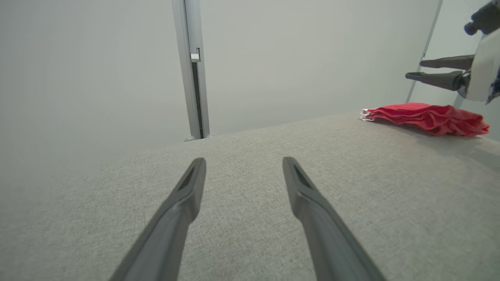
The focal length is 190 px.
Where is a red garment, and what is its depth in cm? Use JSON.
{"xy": [441, 120], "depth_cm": 30.9}
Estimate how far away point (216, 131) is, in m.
0.652
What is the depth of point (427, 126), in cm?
32.8
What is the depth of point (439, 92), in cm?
86.1
